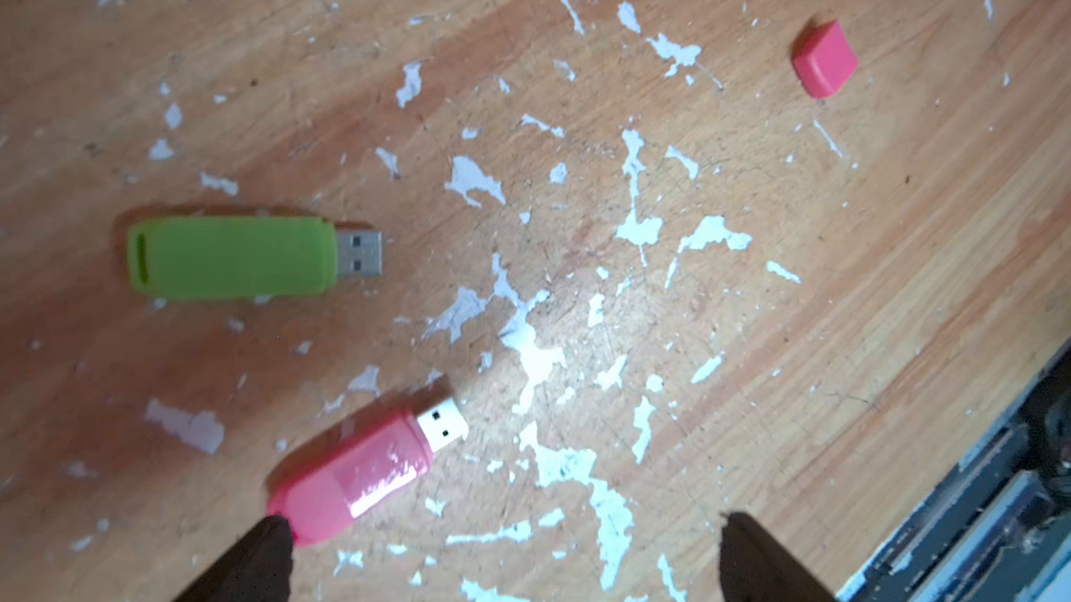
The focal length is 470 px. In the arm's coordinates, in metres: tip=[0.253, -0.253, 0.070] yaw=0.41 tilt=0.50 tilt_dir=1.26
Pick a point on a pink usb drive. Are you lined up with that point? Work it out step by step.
Pink usb drive: at (371, 466)
Where the gripper would land: (453, 440)
Offset right in the picture ≈ -0.024 m
Offset up in the picture ≈ -0.002 m
Picture right, in the arm's axes = (cos(yaw), sin(yaw)) = (cos(0.41), sin(0.41)) = (0.917, 0.399)
Picture up, in the arm's axes = (-sin(yaw), cos(yaw)) = (-0.399, 0.917)
Move = offset right · picture right + offset up · picture up = -0.024 · (0.917, 0.399) + (-0.002) · (-0.399, 0.917) = (-0.021, -0.011) m
New position = tip + move = (0.253, -0.253) + (-0.021, -0.011) = (0.232, -0.264) m
Length of the move = √((-0.021)² + (-0.011)²) = 0.024 m
Lined up (within 0.02 m)? 0.024 ≥ 0.02, so no
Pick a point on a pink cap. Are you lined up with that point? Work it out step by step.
Pink cap: at (824, 61)
Where the gripper would land: (453, 440)
Offset right in the picture ≈ 0.132 m
Offset up in the picture ≈ 0.113 m
Picture right, in the arm's axes = (cos(yaw), sin(yaw)) = (cos(0.41), sin(0.41)) = (0.917, 0.399)
Picture up, in the arm's axes = (-sin(yaw), cos(yaw)) = (-0.399, 0.917)
Move = offset right · picture right + offset up · picture up = 0.132 · (0.917, 0.399) + 0.113 · (-0.399, 0.917) = (0.076, 0.156) m
New position = tip + move = (0.253, -0.253) + (0.076, 0.156) = (0.329, -0.097) m
Length of the move = √(0.076² + 0.156²) = 0.174 m
Lined up (within 0.02 m)? 0.174 ≥ 0.02, so no
